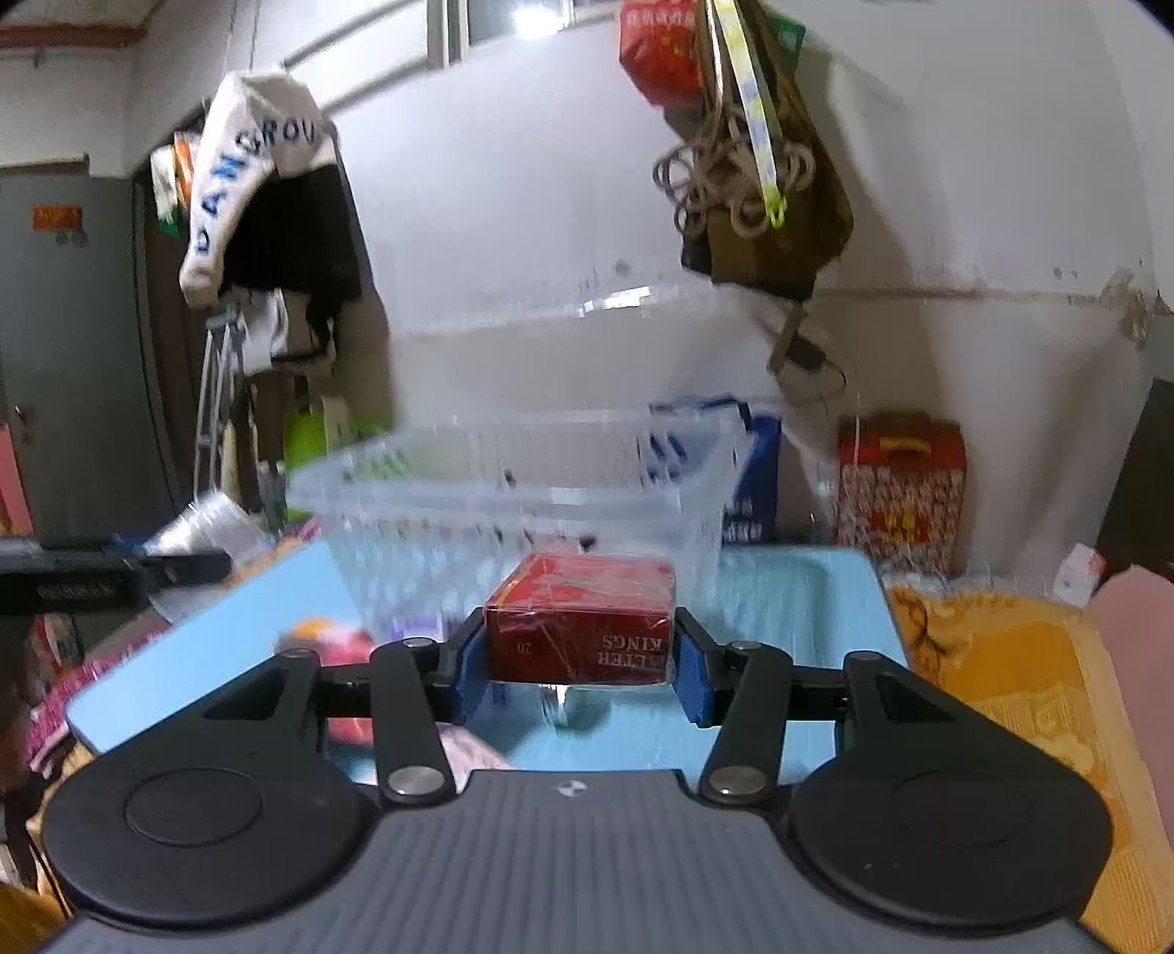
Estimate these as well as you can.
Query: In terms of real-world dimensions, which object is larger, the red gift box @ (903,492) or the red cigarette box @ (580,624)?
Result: red gift box
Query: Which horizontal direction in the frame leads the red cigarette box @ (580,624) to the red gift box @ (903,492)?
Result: right
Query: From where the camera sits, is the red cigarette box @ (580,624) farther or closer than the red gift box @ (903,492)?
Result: closer
